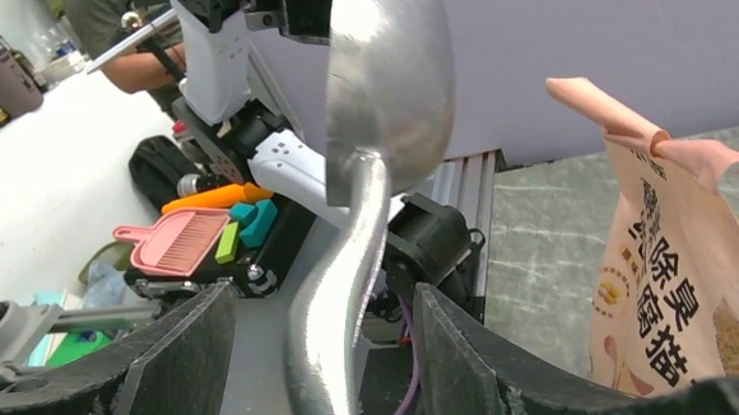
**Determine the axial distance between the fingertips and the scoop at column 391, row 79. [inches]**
1.8

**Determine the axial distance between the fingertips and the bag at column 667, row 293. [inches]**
2.7

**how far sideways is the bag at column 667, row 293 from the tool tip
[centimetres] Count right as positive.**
18.3

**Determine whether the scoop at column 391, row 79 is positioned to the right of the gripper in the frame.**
Yes

